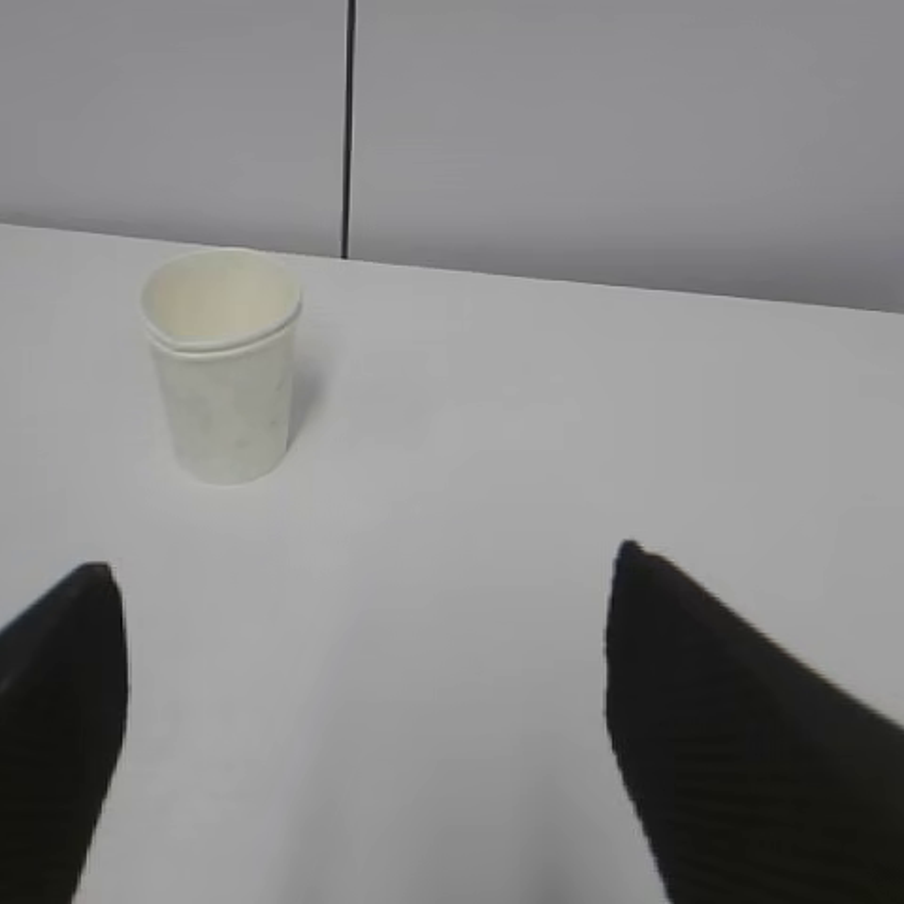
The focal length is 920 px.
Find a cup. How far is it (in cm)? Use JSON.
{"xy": [225, 368], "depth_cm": 37.6}
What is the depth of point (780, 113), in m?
0.532
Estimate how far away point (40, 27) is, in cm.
53.1
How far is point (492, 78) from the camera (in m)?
0.524
